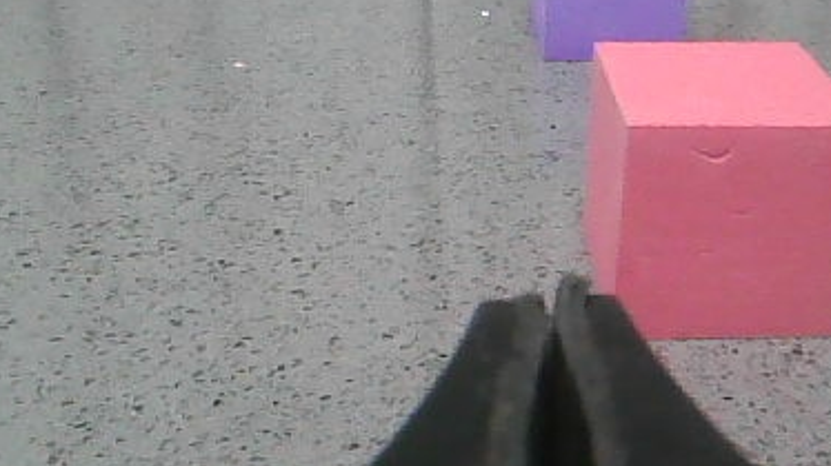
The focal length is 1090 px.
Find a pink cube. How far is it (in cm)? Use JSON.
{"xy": [729, 149], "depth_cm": 25.5}
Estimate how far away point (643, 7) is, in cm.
45.7
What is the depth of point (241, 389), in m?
0.254
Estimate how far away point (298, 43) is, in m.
0.479
